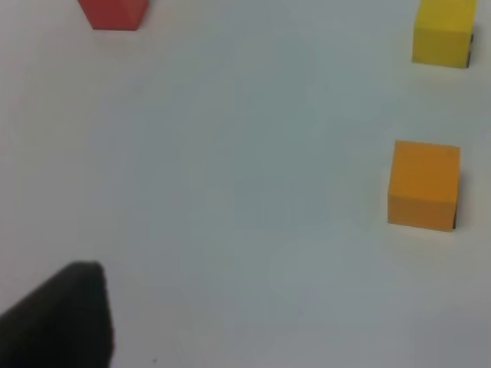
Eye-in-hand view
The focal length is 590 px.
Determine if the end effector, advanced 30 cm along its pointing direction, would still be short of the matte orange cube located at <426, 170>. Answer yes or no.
No.

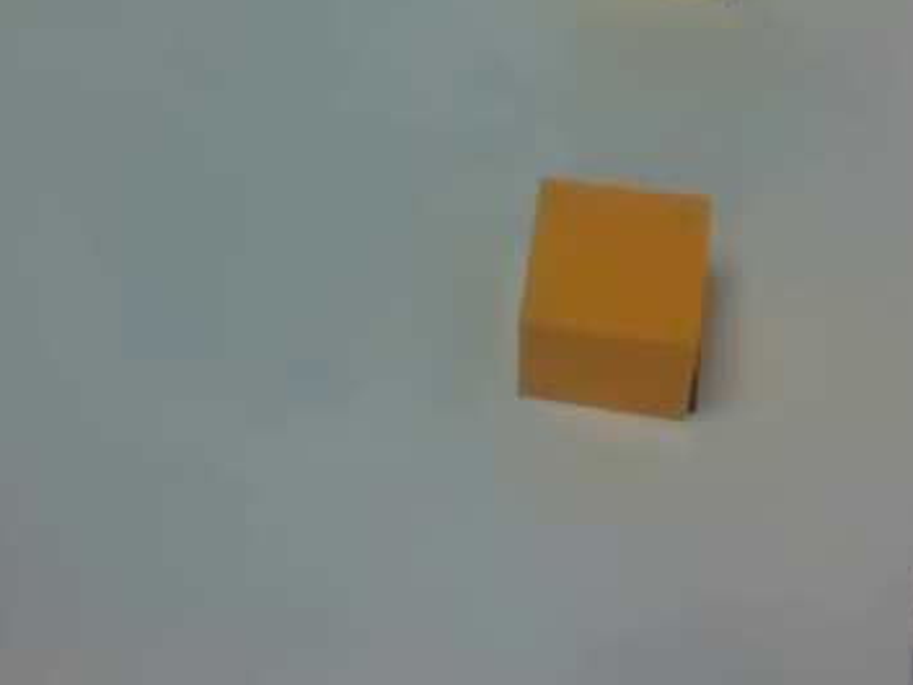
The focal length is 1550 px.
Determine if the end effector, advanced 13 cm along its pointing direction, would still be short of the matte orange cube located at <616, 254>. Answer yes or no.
Yes.

